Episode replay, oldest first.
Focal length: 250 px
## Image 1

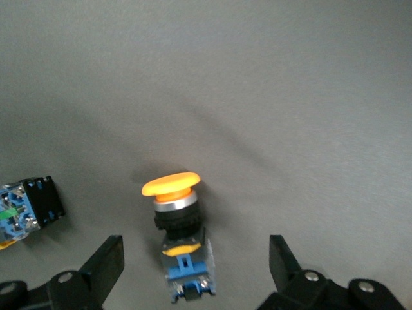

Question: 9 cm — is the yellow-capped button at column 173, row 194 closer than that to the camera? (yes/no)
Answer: No

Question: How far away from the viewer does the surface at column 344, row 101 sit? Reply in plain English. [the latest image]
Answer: The surface at column 344, row 101 is at a depth of 18.3 cm.

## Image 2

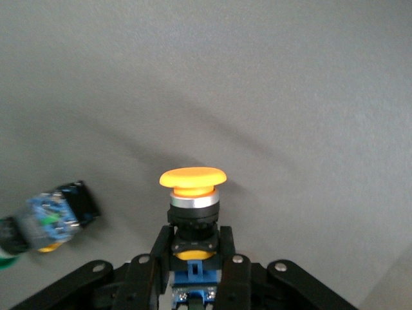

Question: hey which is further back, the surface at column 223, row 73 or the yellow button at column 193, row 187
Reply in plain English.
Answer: Of the surface at column 223, row 73 and the yellow button at column 193, row 187, the one sitting further away is the surface at column 223, row 73.

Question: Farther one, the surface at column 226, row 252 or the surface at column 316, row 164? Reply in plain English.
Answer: Between the surface at column 226, row 252 and the surface at column 316, row 164, the one lying at greater depth is the surface at column 316, row 164.

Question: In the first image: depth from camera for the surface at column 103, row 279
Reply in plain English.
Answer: From where the picture was taken, the surface at column 103, row 279 is about 12.4 cm away.

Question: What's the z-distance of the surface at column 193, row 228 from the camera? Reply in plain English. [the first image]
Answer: The surface at column 193, row 228 lies at roughly 16.3 cm from the camera.

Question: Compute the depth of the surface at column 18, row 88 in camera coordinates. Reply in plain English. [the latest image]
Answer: Measured from the camera, the surface at column 18, row 88 is 18.9 cm away.

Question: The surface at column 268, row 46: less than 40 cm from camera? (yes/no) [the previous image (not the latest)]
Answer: Yes

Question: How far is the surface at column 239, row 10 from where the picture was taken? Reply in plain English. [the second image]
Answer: In camera coordinates, the surface at column 239, row 10 has a depth of 17.2 cm.

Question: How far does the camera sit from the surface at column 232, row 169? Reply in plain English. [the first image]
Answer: The distance between the camera and the surface at column 232, row 169 comes out to 18.7 cm.

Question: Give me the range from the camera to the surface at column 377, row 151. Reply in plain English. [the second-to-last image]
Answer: As far as I can tell, the surface at column 377, row 151 is 18.6 cm from the camera.

